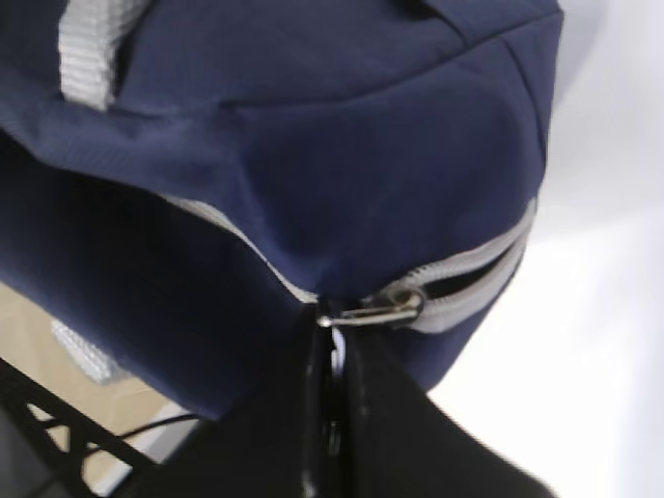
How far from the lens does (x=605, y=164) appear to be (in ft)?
0.86

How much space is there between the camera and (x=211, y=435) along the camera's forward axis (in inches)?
2.74

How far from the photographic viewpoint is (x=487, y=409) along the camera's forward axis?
0.967 ft

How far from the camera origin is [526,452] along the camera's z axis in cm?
28.8

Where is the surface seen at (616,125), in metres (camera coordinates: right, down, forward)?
(0.142, -0.053, 0.258)

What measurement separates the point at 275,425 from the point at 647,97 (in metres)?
0.26

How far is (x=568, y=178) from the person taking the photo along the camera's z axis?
0.27 metres

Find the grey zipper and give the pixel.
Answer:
(472, 272)

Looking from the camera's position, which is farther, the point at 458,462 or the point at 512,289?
the point at 512,289

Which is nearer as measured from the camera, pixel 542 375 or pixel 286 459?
pixel 286 459

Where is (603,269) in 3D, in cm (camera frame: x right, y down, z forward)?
(13.9, 2.0, 26.5)

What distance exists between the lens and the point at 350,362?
90 millimetres

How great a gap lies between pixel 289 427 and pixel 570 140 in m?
0.25

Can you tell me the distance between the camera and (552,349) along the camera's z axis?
0.911 feet

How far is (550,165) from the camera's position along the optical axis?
0.891 feet

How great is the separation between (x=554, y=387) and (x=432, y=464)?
25.0 cm
